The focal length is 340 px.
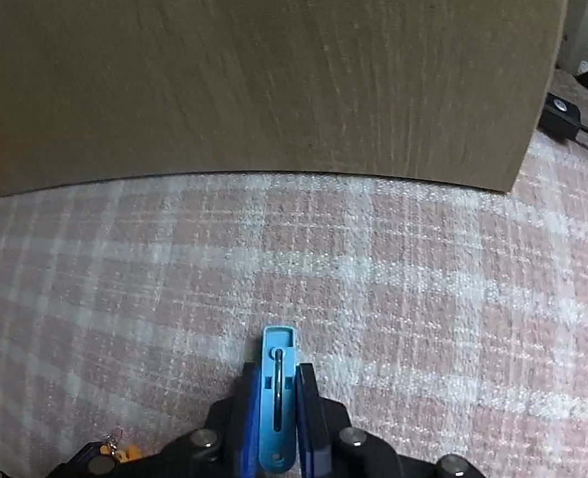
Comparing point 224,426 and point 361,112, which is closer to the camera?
point 224,426

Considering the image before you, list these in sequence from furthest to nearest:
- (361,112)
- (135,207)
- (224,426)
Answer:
(135,207)
(361,112)
(224,426)

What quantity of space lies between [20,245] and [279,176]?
191 millimetres

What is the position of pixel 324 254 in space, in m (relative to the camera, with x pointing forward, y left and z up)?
(0.137, -0.013, -0.006)

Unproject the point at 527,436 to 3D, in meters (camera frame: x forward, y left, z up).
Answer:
(0.098, -0.101, -0.078)

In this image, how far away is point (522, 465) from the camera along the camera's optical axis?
0.307 ft

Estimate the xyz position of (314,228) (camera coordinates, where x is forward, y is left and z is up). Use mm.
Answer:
(142, -9, 4)

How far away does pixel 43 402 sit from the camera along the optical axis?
13.1 cm

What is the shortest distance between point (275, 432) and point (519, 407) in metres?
0.10

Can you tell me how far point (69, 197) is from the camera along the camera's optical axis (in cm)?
18.1

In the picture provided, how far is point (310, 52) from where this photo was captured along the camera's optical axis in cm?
9.9

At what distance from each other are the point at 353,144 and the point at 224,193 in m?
0.07

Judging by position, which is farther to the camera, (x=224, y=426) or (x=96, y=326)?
(x=96, y=326)

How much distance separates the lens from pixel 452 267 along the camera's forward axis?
12.5 cm

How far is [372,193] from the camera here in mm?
143

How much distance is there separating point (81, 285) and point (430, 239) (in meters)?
0.17

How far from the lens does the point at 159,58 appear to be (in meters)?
0.11

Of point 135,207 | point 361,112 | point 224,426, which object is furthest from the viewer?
point 135,207

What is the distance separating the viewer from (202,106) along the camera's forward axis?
12.9 centimetres

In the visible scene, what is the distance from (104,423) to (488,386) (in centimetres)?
17.0

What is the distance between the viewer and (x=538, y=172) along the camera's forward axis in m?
0.14

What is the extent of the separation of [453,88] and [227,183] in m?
0.11
